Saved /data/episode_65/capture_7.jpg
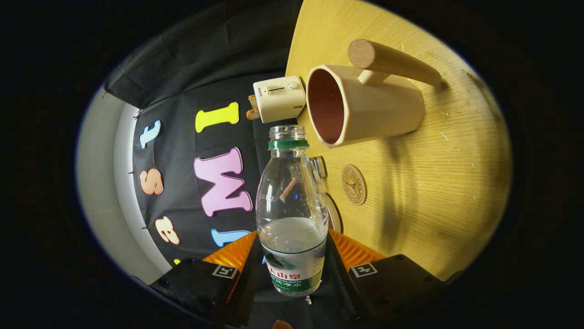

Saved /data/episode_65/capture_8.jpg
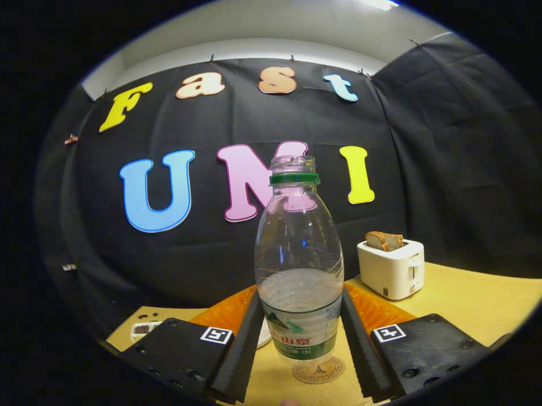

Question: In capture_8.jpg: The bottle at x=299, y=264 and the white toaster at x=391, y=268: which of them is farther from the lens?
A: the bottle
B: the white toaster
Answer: B

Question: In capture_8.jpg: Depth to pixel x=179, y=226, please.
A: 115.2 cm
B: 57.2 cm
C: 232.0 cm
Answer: B

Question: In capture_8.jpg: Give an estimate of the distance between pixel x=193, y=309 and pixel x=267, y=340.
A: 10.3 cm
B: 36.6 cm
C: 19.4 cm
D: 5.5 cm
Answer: B

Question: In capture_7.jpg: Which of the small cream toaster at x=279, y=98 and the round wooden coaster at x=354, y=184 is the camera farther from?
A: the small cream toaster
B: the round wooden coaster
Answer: A

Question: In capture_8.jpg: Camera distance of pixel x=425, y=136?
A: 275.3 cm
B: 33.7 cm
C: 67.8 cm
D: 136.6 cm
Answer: C

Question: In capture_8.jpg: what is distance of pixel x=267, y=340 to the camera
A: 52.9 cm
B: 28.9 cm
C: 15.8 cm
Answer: B

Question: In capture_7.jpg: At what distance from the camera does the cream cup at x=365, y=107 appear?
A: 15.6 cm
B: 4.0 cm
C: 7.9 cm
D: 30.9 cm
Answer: C

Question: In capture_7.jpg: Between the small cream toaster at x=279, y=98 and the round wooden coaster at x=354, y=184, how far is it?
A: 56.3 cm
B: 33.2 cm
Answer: B

